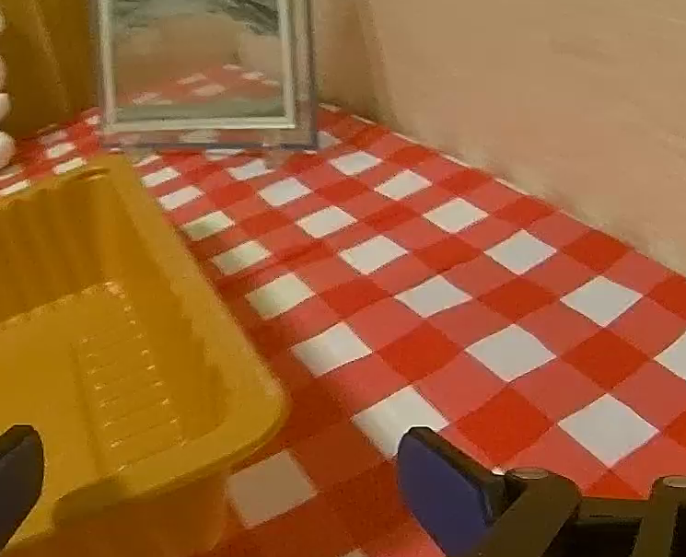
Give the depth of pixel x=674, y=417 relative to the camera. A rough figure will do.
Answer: About 222 millimetres.
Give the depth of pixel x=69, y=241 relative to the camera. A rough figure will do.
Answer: About 362 millimetres.
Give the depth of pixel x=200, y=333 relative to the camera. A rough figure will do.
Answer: About 205 millimetres.
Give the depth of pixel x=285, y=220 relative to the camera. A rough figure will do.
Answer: About 402 millimetres.
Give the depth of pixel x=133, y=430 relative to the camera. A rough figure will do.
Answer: About 263 millimetres.
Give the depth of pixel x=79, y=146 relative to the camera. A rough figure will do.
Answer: About 599 millimetres.
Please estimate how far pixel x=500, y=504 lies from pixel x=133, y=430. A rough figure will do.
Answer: About 198 millimetres, straight-line.
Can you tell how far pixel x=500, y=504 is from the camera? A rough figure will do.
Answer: Its depth is about 99 millimetres.
